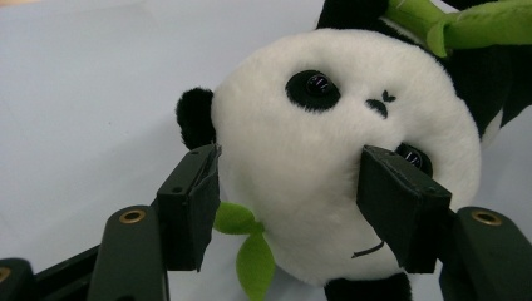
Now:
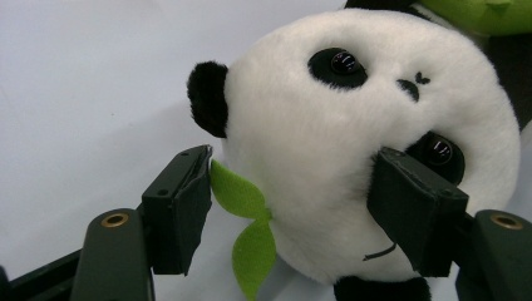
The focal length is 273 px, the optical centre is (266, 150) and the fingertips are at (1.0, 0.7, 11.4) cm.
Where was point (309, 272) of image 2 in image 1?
[301, 276]
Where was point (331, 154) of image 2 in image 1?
[309, 172]
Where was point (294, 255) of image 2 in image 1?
[287, 261]
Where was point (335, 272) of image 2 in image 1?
[324, 276]
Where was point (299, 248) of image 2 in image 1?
[291, 256]
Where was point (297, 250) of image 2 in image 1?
[290, 257]
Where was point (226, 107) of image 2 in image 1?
[214, 131]
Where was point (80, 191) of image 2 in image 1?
[83, 196]
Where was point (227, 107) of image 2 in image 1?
[215, 131]
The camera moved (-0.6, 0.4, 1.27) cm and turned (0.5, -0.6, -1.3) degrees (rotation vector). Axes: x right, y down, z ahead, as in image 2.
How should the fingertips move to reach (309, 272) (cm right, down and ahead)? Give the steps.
Match in image 1: (301, 276)
Lens distortion: small
Corrected for the turn = (301, 276) rotated by (-0.5, 0.6, 1.3) degrees = (301, 280)
Parallax in x = 301 − 309 = -8 px, too small to triangulate
Depth ≈ 11.1 cm
Right of the camera = (x − centre x) × depth ÷ focal length = (309 − 266) × 11.1 ÷ 273 = 1.7 cm
Down from the camera = (y − centre y) × depth ÷ focal length = (272 − 150) × 11.1 ÷ 273 = 5.0 cm
Offset = (right, down, depth) − fingertips = (1.7, 5.0, 11.1) − (1.0, 0.7, 11.4) = (0.7, 4.3, -0.3) cm
Would closing now pinch that exact spot? no
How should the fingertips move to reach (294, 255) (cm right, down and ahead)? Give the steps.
Match in image 1: (287, 261)
Lens distortion: small
Corrected for the turn = (287, 261) rotated by (-0.5, 0.6, 1.3) degrees = (287, 264)
Parallax in y = 264 − 255 = 9 px, too small to triangulate
Depth ≈ 11.0 cm
Right of the camera = (x − centre x) × depth ÷ focal length = (294 − 266) × 11.0 ÷ 273 = 1.1 cm
Down from the camera = (y − centre y) × depth ÷ focal length = (255 − 150) × 11.0 ÷ 273 = 4.2 cm
Offset = (right, down, depth) − fingertips = (1.1, 4.2, 11.0) − (1.0, 0.7, 11.4) = (0.1, 3.5, -0.4) cm
Would closing now pinch that exact spot? no
